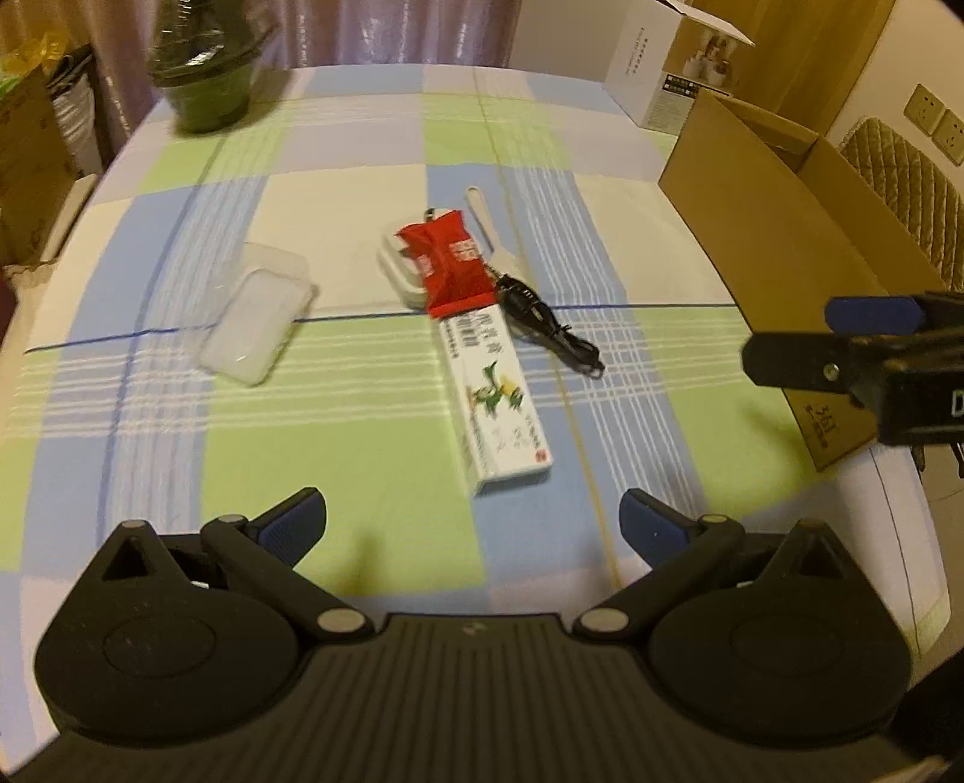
Width-wise, the white carton at column 493, row 411 comes in at 0.042 m.
Measured in 3D, the distance from the red snack packet at column 456, row 278 to the white carton at column 493, row 411 is 0.083 m.
